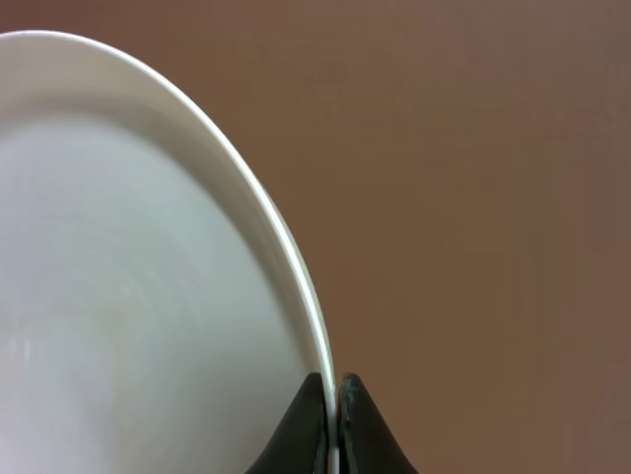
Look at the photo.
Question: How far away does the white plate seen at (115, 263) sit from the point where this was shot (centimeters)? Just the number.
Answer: 12.8

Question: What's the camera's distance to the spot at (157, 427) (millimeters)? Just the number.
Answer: 126

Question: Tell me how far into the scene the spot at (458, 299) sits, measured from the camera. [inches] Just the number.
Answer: 16.2

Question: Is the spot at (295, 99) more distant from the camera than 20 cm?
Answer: Yes.

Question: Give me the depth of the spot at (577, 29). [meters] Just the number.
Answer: 0.313

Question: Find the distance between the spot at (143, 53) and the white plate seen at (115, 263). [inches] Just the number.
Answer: 15.1

